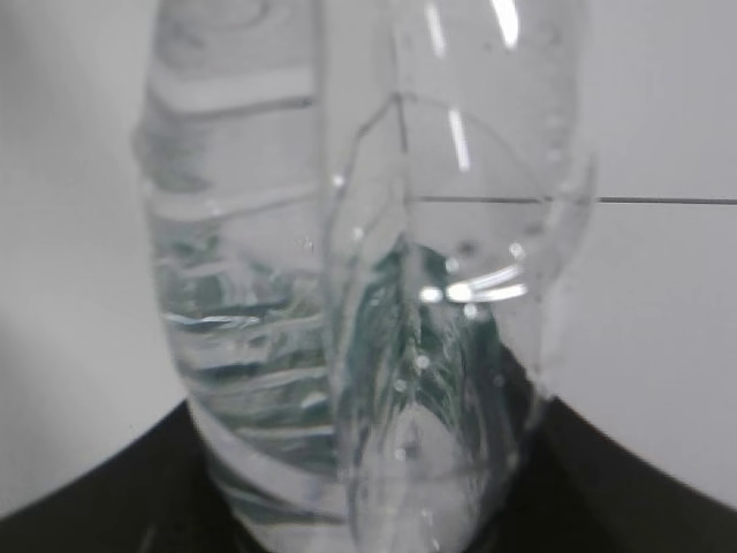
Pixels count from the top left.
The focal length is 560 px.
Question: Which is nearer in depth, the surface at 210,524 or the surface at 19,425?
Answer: the surface at 210,524

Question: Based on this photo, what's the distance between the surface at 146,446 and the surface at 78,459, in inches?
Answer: approx. 8 inches

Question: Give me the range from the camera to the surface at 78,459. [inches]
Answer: approx. 10 inches

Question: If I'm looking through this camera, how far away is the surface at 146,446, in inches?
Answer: approx. 3 inches

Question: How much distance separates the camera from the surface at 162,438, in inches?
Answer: approx. 3 inches

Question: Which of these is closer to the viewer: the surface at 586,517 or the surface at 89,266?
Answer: the surface at 586,517

